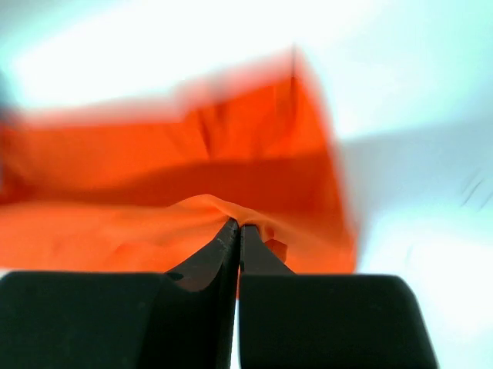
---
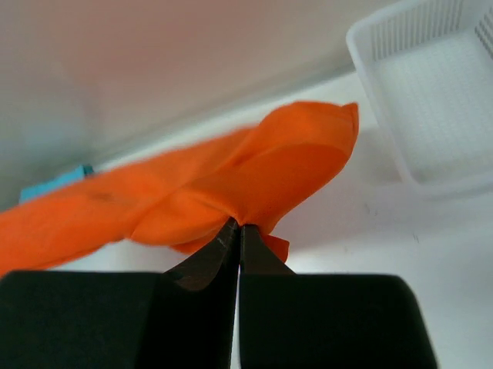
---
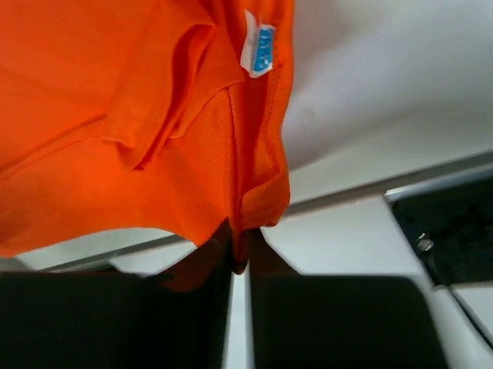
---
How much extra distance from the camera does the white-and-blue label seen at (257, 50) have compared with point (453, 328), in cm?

12.4 cm

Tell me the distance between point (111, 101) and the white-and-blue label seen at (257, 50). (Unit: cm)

12.6 cm

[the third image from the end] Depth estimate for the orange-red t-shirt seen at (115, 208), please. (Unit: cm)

37.2 cm

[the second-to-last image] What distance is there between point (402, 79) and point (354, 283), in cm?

65.4 cm

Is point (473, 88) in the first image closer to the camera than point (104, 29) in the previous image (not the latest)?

yep

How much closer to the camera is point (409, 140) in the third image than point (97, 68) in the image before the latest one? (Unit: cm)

33.3 cm

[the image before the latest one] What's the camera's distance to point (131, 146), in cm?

77.1 cm

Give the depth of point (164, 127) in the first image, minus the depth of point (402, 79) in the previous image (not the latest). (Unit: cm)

-23.2 cm

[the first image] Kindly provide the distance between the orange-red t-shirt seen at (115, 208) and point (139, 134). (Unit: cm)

9.7 cm

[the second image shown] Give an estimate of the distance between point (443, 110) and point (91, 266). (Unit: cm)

82.8 cm

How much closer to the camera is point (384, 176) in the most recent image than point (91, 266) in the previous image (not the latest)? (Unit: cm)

50.1 cm

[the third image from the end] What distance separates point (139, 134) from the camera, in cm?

36.5 cm

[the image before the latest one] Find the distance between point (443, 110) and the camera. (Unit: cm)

54.6 cm

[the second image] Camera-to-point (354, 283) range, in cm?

3.3 cm

